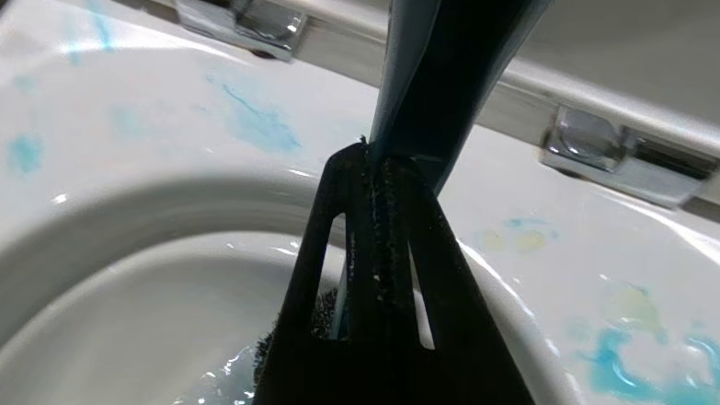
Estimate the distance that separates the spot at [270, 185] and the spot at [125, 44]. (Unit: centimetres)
Roughly 9.7 cm in a straight line.
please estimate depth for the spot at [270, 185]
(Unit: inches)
Around 10.0 in.
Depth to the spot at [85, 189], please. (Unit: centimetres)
Maybe 23.8 cm.
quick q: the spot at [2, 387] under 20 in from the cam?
yep
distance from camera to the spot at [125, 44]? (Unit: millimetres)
About 265 mm.
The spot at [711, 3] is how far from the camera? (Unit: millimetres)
178 mm, roughly.
